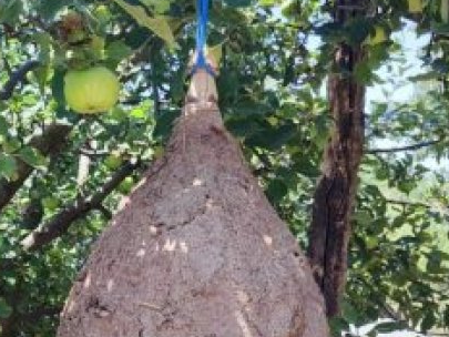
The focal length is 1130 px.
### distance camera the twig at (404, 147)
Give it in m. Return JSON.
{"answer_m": 2.02}

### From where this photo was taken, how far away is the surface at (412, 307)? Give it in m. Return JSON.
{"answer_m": 2.25}

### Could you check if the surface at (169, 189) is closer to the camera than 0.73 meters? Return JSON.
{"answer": false}

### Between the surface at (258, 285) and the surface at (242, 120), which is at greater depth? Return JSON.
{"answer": "surface at (242, 120)"}

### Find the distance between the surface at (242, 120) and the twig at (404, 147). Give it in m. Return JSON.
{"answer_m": 0.70}

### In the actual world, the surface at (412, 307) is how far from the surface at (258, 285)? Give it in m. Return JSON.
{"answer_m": 1.19}

